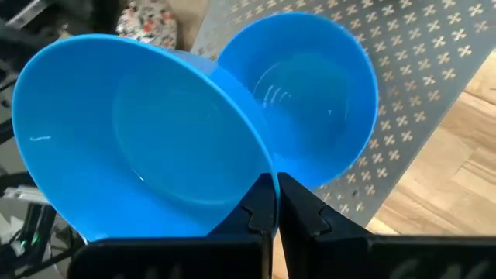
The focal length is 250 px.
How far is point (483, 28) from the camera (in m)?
0.160
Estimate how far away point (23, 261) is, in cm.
60.8
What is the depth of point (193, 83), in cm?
11.8
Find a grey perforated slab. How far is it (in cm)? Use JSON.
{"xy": [428, 39], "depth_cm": 17.2}
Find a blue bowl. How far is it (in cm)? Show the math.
Position in the image: (295, 58)
Endpoints: (269, 17), (350, 164)
Apparent size = sqrt((350 - 269)**2 + (164 - 17)**2) = 168 px
Physical size ~ 11.2 cm
Depth = focal length * physical size / apparent size = 250 * 11.2 / 168 = 16.7 cm
